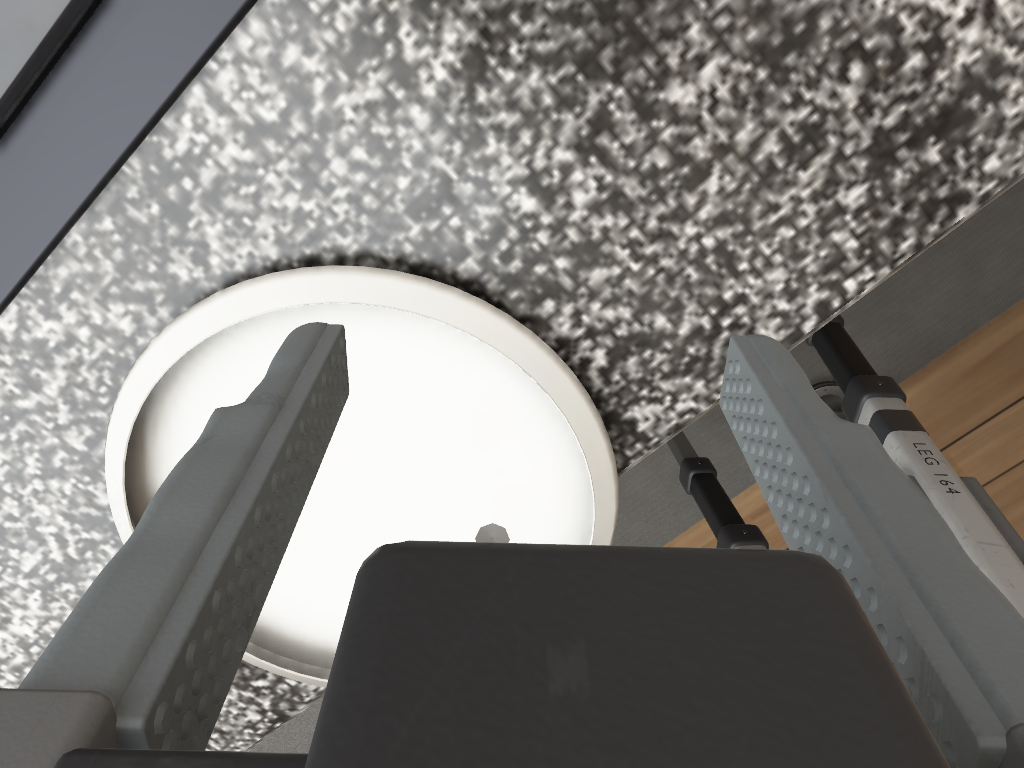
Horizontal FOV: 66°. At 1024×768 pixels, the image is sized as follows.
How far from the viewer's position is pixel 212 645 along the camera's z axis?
3.59 inches

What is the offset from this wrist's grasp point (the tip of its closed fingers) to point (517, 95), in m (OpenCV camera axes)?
(-0.003, -0.117, 0.159)

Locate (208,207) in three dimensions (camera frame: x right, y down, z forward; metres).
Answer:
(-0.136, -0.079, 0.349)

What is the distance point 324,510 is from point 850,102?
1.051 feet

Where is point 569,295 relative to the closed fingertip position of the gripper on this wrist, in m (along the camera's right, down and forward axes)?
(0.022, -0.037, 0.200)

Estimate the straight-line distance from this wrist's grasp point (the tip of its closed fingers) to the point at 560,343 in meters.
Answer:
0.21

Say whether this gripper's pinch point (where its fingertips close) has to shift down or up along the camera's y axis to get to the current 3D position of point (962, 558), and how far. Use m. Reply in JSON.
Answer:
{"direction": "down", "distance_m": 0.027}

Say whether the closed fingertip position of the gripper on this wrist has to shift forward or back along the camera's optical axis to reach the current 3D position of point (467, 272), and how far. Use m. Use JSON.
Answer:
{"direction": "forward", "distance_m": 0.195}

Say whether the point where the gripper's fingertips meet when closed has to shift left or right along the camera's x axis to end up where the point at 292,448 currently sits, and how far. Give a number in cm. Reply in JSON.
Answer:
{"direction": "left", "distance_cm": 4.0}

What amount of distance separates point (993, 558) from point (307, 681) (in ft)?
1.92

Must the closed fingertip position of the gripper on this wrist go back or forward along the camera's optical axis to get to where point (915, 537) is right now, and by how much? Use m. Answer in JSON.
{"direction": "back", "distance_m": 0.065}

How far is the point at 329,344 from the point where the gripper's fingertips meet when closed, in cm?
4.4

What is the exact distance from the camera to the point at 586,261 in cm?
36.1

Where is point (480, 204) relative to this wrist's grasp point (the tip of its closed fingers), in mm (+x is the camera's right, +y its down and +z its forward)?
(-19, -76, 180)

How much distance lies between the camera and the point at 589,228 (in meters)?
0.35

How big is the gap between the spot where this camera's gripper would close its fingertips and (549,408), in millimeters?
225

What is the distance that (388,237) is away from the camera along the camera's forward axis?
0.36m

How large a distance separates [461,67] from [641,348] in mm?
152

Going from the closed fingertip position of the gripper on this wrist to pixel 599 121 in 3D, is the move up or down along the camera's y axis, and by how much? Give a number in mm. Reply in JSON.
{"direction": "up", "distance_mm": 107}

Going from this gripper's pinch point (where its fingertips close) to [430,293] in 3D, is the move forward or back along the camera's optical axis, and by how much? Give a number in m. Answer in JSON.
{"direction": "forward", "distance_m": 0.180}
